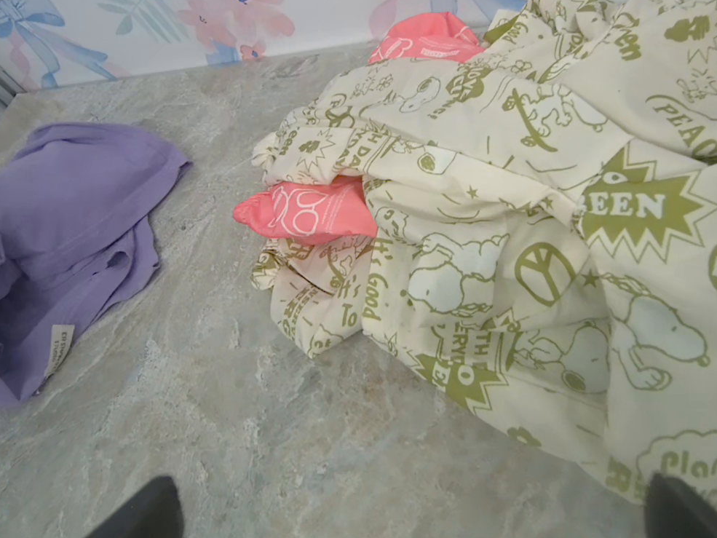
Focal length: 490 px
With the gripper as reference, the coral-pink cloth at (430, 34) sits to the right.
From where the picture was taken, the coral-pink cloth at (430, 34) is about forty-two centimetres away.
